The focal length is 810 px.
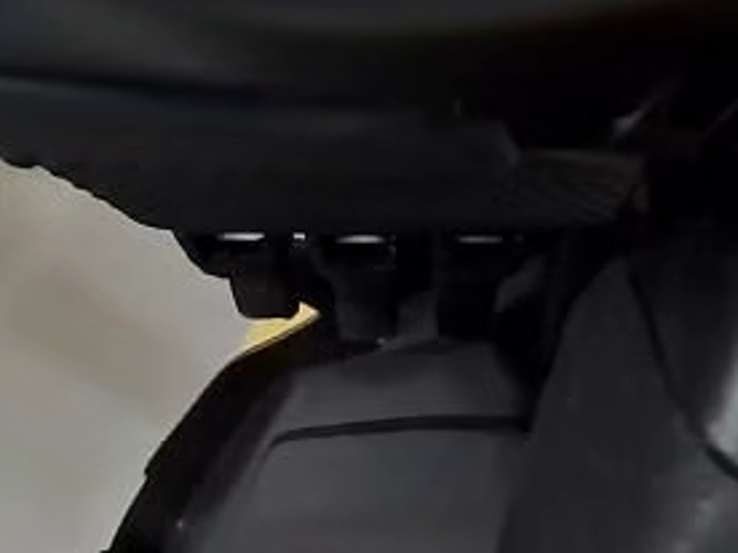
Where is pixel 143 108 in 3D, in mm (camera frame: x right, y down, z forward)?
(-16, -12, 63)

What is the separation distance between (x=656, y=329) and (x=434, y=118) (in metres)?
0.024

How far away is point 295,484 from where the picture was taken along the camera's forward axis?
0.321 ft

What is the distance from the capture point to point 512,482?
0.279ft

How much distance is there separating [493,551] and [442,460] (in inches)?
0.45

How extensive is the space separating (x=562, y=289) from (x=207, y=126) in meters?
0.039

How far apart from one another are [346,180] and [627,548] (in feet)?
0.126

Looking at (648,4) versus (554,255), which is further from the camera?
(554,255)

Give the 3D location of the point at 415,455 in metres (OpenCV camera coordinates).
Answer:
(0.005, 0.021, 0.091)

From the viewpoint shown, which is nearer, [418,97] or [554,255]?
[418,97]

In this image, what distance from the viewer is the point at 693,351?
5.9 centimetres

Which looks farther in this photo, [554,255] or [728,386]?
[554,255]

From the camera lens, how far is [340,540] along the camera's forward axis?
95mm

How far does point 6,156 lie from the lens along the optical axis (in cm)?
6.8

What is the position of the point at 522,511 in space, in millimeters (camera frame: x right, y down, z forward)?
(15, 23, 77)

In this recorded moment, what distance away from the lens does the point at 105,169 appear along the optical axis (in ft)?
0.231

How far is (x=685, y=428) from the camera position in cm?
5.9

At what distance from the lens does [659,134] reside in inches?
2.36

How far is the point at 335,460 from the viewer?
96mm

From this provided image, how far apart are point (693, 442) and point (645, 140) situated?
0.023m
